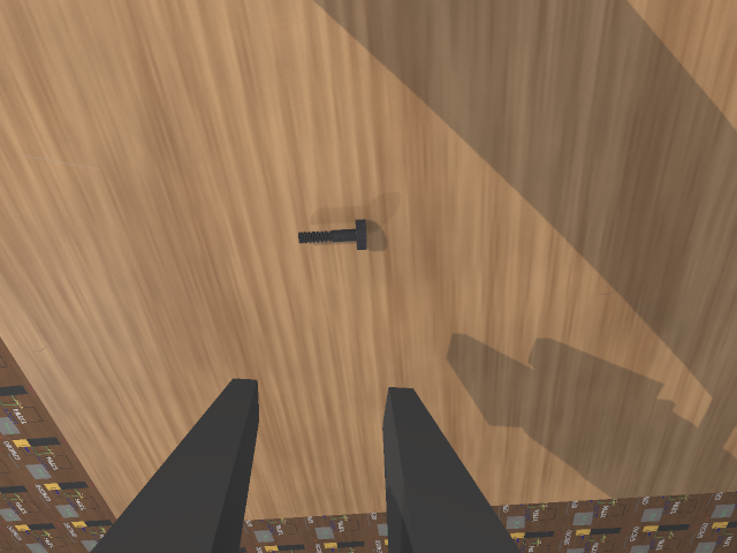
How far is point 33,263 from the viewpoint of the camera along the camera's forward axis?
0.770ft

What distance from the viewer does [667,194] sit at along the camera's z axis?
23.5 centimetres

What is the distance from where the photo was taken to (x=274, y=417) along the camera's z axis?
0.992 feet

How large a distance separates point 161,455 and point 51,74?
0.796 ft

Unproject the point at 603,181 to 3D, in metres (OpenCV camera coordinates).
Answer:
(0.105, -0.043, 0.230)

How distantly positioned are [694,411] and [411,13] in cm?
28.5

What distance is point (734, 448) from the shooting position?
1.095ft

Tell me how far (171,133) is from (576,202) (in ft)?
0.611

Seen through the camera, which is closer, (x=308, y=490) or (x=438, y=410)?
(x=438, y=410)

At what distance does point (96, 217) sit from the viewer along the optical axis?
0.224 meters

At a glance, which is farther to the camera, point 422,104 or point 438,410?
point 438,410

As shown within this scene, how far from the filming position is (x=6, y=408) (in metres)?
1.524

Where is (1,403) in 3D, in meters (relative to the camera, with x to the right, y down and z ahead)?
(-1.228, 0.426, 1.512)

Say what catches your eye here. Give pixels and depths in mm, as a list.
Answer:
- bolt (339, 235): 226 mm

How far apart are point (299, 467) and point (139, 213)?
20.2cm

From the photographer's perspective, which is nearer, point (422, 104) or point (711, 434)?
point (422, 104)

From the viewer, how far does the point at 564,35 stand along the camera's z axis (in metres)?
0.196

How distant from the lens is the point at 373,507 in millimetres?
356
